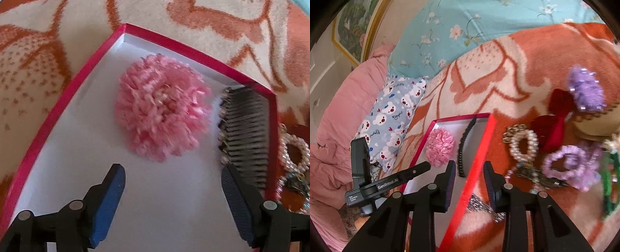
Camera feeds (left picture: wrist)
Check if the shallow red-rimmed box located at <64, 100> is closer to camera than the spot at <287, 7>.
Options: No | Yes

Yes

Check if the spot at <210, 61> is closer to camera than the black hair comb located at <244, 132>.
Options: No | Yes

No

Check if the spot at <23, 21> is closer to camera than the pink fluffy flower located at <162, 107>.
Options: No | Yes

No

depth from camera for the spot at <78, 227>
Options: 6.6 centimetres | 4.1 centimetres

6.6 centimetres

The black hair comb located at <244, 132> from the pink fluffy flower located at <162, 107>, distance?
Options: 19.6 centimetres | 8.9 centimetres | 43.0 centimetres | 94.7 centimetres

8.9 centimetres

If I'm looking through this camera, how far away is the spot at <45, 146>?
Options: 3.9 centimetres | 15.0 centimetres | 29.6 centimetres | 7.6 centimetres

15.0 centimetres

